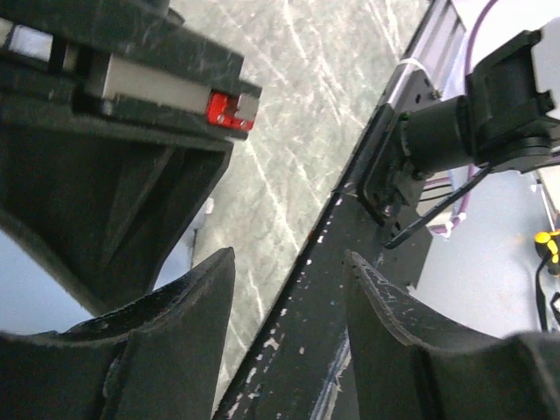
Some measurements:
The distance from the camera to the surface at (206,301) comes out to 10.4 cm.
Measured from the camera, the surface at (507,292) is 49.2 cm away.
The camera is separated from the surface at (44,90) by 7.4 cm.
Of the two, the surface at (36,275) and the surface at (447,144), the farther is the surface at (447,144).
